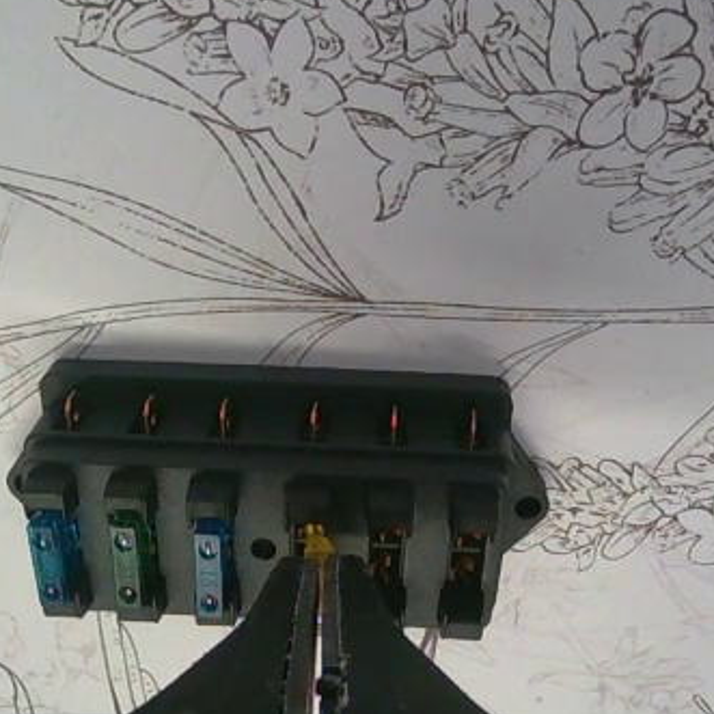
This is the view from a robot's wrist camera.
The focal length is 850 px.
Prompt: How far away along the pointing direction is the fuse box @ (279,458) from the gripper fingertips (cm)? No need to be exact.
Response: About 2 cm.

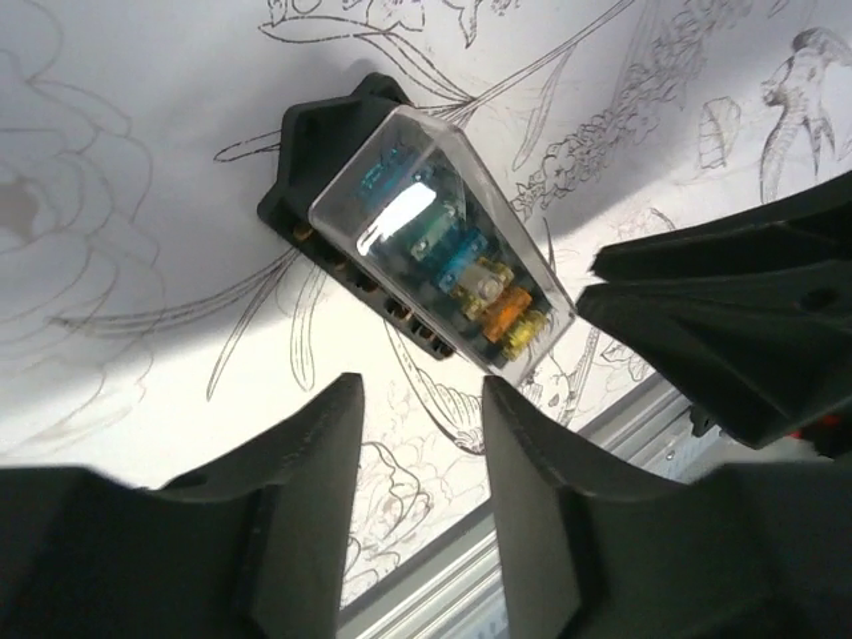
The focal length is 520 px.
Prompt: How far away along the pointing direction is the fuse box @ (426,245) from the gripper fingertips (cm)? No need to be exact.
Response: About 2 cm.

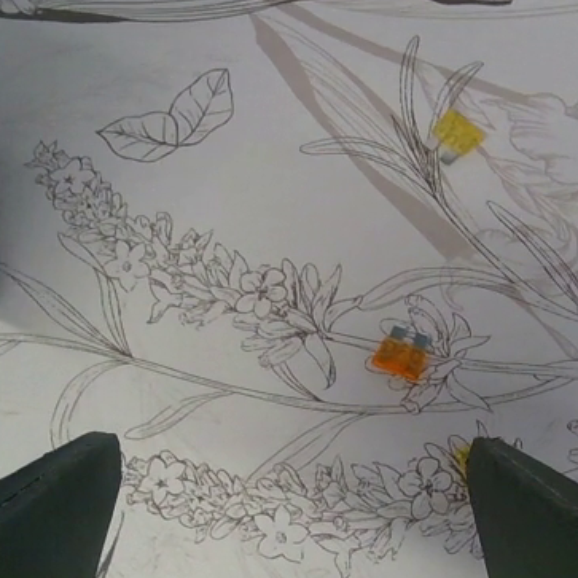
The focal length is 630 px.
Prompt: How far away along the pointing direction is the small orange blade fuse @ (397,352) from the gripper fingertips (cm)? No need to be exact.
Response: About 8 cm.

